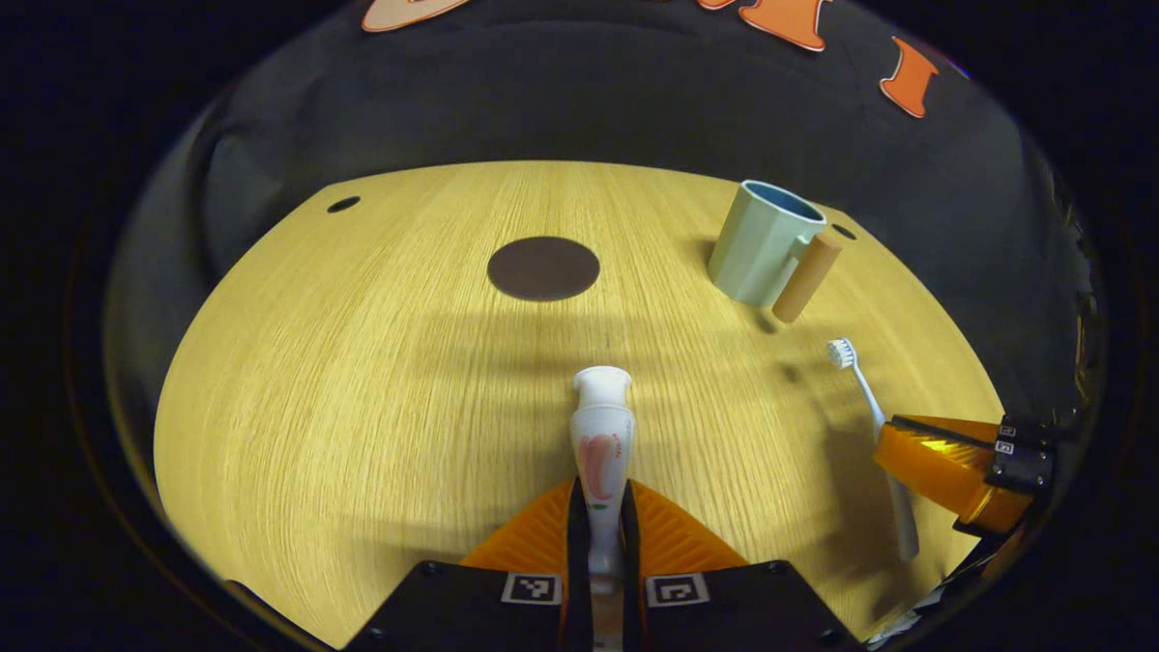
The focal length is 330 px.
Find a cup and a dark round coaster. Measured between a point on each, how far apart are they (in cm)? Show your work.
Cup: at (760, 242), depth ≈ 21.7 cm
Dark round coaster: at (543, 267), depth ≈ 27.3 cm
Offset in the image plane ≈ 16.9 cm
Depth offset = 27.3 - 21.7 = 5.6 cm
Total distance = sqrt(offset in the image plane^2 + depth offset^2) = sqrt(16.9^2 + 5.6^2) = 17.8 cm
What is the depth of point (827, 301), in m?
0.299
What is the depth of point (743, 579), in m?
0.061
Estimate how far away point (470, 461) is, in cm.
15.8
